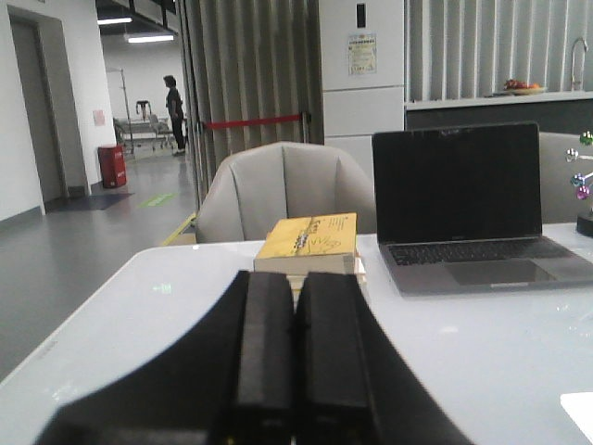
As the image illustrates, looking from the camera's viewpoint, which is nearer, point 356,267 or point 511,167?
point 356,267

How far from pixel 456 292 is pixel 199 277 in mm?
412

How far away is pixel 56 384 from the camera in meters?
0.499

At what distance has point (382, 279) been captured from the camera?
713 millimetres

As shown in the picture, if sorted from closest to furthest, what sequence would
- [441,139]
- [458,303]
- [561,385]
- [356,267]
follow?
[561,385] → [458,303] → [356,267] → [441,139]

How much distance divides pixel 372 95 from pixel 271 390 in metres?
3.247

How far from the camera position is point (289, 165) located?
125.0 centimetres

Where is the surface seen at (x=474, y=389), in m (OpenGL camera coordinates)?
(0.170, -0.180, -0.438)

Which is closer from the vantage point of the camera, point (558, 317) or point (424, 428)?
point (424, 428)

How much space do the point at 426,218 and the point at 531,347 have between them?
1.196 feet

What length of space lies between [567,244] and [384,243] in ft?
1.046

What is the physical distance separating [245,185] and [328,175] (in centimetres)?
22.7

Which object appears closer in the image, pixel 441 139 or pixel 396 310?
pixel 396 310

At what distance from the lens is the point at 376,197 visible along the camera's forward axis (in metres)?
0.843

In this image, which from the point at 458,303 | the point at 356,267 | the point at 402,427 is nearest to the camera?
the point at 402,427

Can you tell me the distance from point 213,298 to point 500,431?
42.8cm

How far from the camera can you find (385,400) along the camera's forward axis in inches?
2.82

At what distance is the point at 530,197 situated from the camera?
837mm

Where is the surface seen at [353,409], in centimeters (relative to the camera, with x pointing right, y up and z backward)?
(0.9, -3.2, -7.0)

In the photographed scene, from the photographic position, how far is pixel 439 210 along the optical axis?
2.766 feet

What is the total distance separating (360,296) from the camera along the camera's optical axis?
0.345 ft

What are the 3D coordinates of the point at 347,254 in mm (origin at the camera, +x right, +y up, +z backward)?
(70, -73, -631)

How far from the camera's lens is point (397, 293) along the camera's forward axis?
0.660 meters
